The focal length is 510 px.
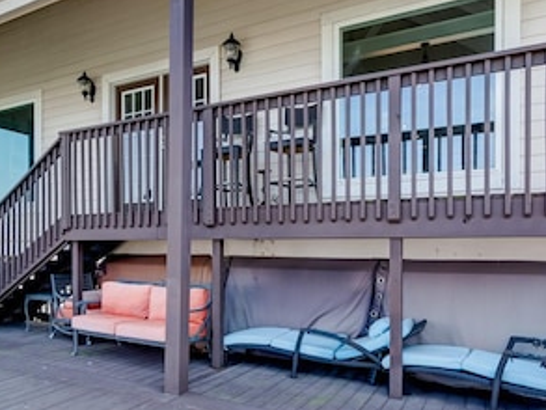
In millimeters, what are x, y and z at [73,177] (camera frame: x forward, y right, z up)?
(5724, -2307, 302)

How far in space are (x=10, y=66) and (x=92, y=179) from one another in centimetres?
391

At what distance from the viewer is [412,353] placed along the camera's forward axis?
4.16m

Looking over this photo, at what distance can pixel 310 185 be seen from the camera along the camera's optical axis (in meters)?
5.04

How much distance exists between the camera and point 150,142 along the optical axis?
5177 millimetres

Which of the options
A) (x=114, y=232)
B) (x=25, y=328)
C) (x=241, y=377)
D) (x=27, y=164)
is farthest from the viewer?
(x=27, y=164)

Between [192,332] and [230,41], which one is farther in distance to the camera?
[230,41]

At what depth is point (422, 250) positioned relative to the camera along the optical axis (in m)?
5.29

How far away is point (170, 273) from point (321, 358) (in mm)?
1535

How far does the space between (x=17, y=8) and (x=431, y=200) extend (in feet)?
13.6

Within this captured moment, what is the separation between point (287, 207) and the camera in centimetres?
460

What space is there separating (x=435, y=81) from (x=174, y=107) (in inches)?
79.1

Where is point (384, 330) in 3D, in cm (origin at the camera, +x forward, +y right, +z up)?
(448, 94, -109)

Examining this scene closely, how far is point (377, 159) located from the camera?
165 inches

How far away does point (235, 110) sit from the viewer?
193 inches

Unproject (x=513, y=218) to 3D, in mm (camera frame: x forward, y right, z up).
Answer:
(3847, 1672, -115)

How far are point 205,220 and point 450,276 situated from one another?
7.67ft

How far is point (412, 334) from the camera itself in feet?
14.8

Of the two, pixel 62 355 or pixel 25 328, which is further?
pixel 25 328

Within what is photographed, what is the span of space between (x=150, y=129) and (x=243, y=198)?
4.18 ft

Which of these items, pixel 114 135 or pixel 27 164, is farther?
pixel 27 164

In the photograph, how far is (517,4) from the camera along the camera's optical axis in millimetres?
4944

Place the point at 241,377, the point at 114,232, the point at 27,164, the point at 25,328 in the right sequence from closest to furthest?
the point at 241,377 → the point at 114,232 → the point at 25,328 → the point at 27,164
